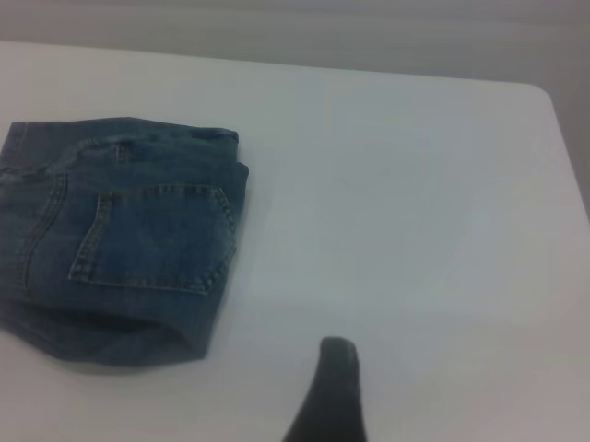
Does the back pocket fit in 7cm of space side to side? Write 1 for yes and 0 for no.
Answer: 0
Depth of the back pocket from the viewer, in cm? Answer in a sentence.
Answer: The camera sees the back pocket at a depth of 50.4cm.
